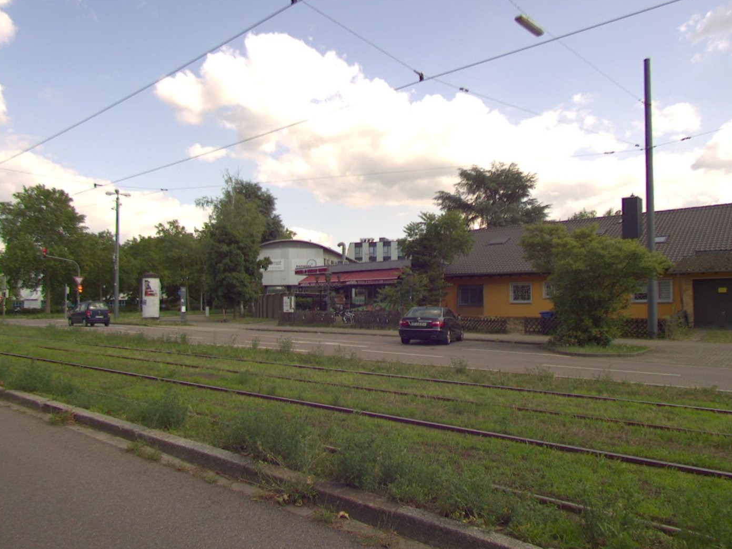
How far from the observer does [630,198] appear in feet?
104

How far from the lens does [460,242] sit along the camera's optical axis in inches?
1324

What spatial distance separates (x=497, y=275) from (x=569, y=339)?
49.7 feet

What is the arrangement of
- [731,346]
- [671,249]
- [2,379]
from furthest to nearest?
[671,249] > [731,346] > [2,379]

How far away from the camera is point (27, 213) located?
250 feet

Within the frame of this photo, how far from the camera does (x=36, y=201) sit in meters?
75.7

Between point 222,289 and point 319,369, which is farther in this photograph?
point 222,289

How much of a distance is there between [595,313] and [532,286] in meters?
15.2

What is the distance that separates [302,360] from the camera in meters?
12.9

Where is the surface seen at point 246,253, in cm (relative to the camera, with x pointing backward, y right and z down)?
(-4485, -1024, -171)

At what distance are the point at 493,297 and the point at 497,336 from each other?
9.22 metres

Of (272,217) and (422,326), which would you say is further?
(272,217)

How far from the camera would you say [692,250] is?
1092 inches

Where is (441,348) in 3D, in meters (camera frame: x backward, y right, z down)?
(-18.39, 2.66, 2.54)

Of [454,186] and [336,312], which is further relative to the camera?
[454,186]

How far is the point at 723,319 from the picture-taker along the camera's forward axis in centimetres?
2387

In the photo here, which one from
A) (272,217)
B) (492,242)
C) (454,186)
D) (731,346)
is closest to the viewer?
(731,346)

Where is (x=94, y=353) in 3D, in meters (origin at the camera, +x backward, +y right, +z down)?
(-16.18, -8.37, 2.38)

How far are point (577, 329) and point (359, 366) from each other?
32.7ft

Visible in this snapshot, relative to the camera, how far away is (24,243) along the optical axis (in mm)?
69989

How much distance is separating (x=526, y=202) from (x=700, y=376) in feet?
179

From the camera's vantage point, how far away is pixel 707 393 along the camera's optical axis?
7.89 meters

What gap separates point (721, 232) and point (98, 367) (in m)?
31.2
